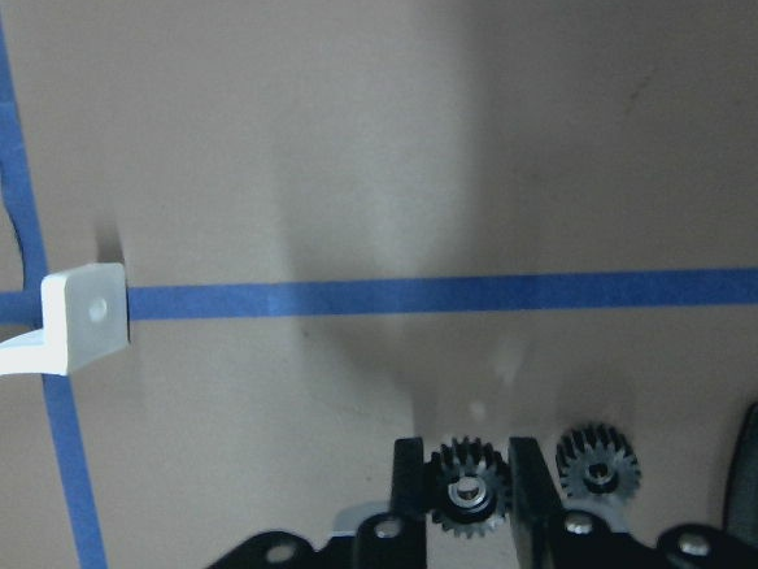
In a straight line, how far is the bearing gear at (469,474) from the fingertips? Measure in cm. Answer in a sentence. -> The gap from the gripper tips to the bearing gear at (469,474) is around 0.9 cm.
